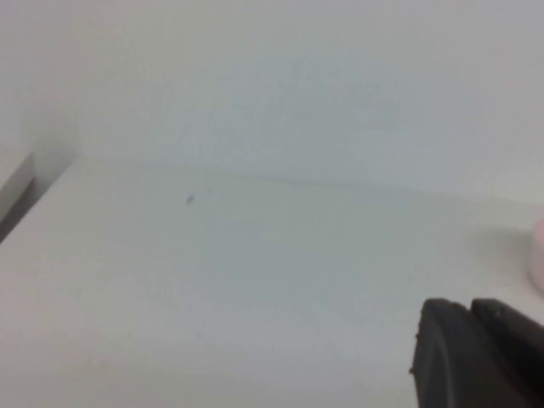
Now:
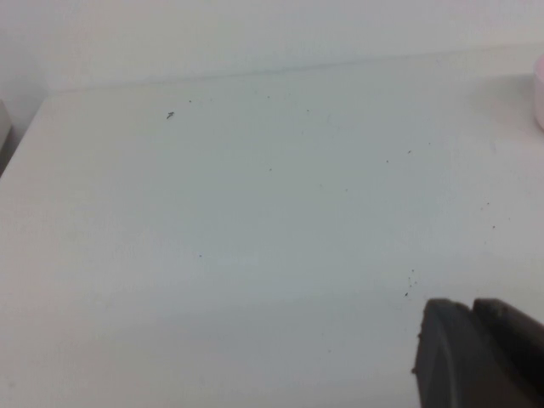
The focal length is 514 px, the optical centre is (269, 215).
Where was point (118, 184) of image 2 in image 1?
[128, 256]
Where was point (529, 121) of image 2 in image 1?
[523, 276]
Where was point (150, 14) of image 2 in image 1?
[192, 108]
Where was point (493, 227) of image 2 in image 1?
hidden
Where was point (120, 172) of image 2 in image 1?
[132, 244]
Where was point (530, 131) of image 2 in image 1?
[523, 286]
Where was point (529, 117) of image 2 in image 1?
[524, 273]
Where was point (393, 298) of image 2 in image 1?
out of view
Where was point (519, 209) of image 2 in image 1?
hidden
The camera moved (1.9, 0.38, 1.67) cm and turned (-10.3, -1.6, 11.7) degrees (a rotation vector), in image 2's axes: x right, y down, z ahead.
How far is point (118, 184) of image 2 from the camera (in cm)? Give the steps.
In image 1: (128, 256)
Lens distortion: small
Without the rotation = (128, 256) rotated by (10.3, 1.6, -11.7) degrees = (145, 190)
Disparity in x = 145 - 118 = 27 px
Pixels from centre = 145 - 269 = -124 px
Depth = (focal length × move right - pixels from centre × move ahead) / disparity = (514 × 1.9 - (-124) × 1.67) / 27 = (976.6 - (-207.08)) / 27 = 1183.68 / 27 = 43.8 cm
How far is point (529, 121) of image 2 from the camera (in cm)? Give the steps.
In image 1: (523, 276)
Lens distortion: small
Without the rotation = (523, 276) rotated by (10.3, 1.6, -11.7) degrees = (540, 129)
Disparity in x = 540 - 529 = 11 px
Pixels from centre = 540 - 269 = 271 px
Depth = (focal length × move right - pixels from centre × move ahead) / disparity = (514 × 1.9 - 271 × 1.67) / 11 = (976.6 - 452.57) / 11 = 524.03 / 11 = 47.6 cm
